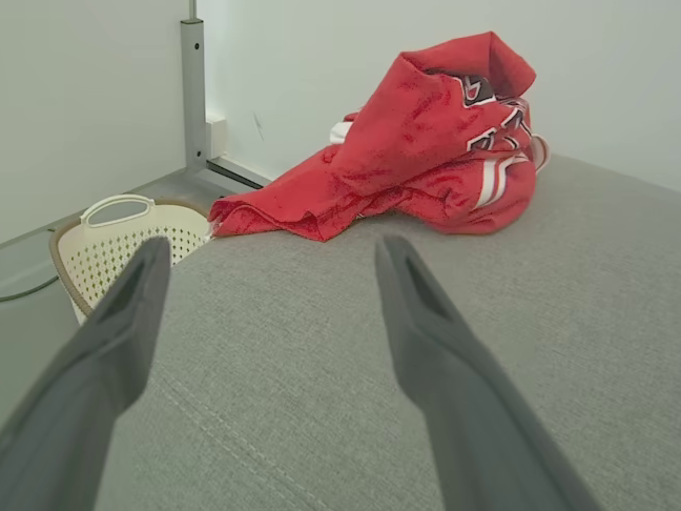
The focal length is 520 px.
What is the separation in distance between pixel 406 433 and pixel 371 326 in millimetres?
69

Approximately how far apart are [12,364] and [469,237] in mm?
651

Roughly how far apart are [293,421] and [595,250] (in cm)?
25.5

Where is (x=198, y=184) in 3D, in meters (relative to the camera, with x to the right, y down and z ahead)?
(-0.308, -0.155, 1.072)

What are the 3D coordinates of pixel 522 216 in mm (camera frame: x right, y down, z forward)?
(145, -32, 429)

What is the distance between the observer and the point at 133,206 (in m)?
0.85

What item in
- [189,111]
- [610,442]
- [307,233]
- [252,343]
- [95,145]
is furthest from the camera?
[189,111]

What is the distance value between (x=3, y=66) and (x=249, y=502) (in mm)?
719

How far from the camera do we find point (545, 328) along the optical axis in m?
0.32

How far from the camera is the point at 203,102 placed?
998 mm

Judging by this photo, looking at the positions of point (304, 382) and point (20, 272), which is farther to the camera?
point (20, 272)

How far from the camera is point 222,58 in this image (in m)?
1.01

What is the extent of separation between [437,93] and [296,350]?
19.8cm

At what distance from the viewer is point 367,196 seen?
385 mm

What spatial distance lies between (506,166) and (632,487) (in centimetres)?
22.9

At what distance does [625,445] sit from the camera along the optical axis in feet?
0.85

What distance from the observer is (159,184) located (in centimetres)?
102.4

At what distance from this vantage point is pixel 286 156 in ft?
3.32

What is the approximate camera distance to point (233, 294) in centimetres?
33.5

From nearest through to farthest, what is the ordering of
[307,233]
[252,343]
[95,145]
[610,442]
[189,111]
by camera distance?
[610,442] → [252,343] → [307,233] → [95,145] → [189,111]

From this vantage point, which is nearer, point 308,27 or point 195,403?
point 195,403

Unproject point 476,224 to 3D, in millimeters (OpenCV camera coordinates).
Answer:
(99, -23, 390)

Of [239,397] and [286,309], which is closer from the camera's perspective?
[239,397]
